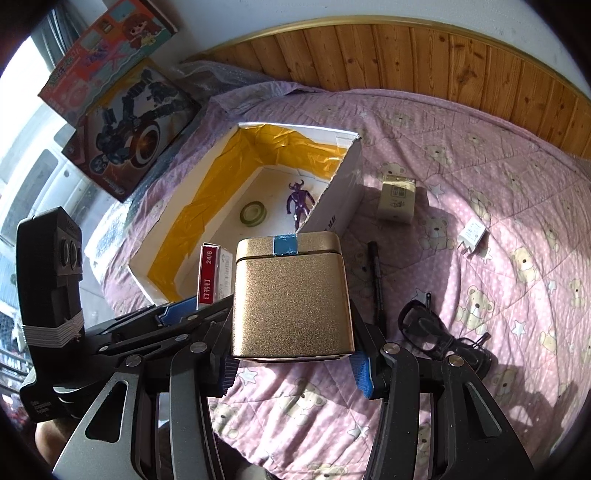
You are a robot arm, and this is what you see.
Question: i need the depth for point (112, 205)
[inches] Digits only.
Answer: 24.7

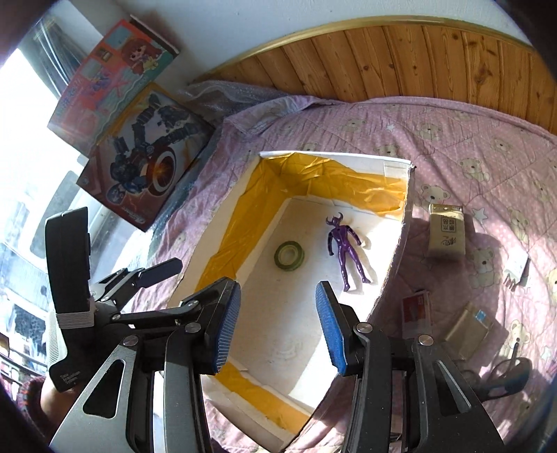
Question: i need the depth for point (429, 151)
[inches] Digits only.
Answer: 12.1

